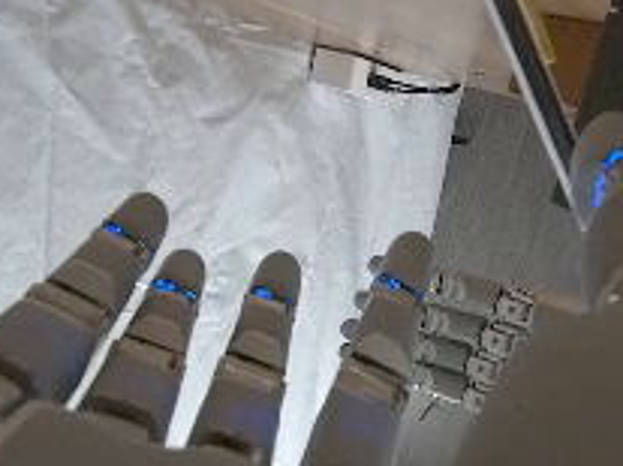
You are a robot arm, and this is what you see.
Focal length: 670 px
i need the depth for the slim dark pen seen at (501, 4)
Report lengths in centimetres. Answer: 17.2
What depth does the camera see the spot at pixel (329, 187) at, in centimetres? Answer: 99.0
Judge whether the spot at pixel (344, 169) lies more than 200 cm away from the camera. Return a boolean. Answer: false
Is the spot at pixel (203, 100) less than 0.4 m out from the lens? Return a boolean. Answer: false
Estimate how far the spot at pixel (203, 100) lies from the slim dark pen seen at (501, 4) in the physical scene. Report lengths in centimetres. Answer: 63.7
